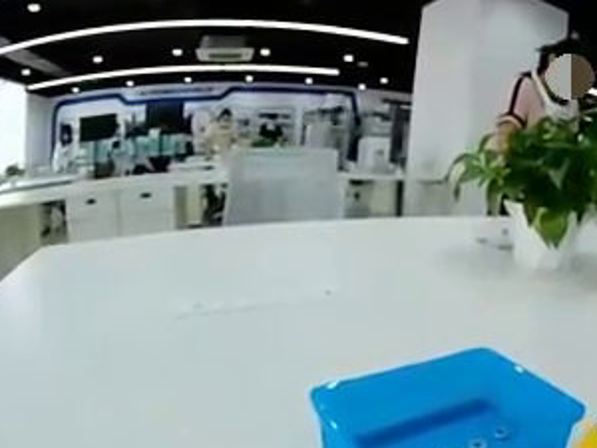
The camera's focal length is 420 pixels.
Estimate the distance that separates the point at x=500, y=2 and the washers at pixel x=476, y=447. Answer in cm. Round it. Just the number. 334
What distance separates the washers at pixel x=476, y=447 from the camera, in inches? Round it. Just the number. 11
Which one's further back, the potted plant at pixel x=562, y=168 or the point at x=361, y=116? point at x=361, y=116
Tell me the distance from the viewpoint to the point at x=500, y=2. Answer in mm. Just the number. 2670
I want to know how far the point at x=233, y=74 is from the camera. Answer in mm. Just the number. 5123
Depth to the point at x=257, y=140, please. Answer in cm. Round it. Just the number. 515
